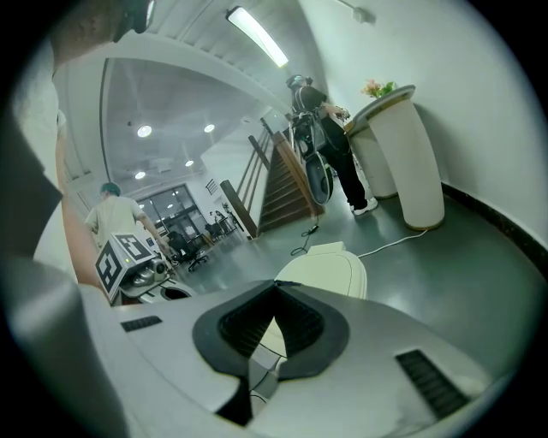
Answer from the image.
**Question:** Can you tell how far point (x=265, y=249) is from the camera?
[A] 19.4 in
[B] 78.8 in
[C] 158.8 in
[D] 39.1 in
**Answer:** [B] 78.8 in

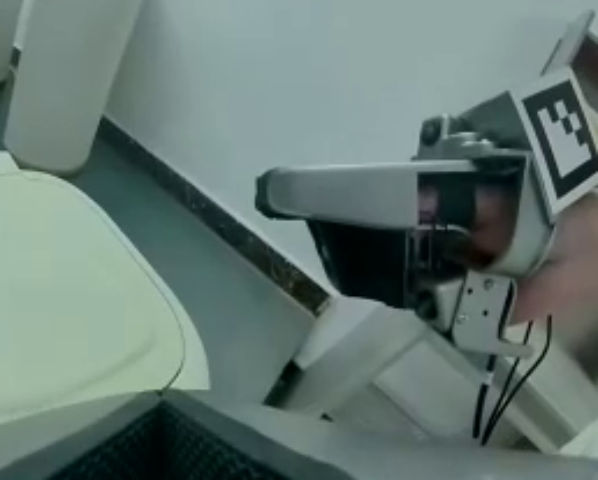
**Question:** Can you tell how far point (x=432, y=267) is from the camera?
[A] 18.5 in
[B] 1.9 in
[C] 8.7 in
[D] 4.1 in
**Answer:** [C] 8.7 in

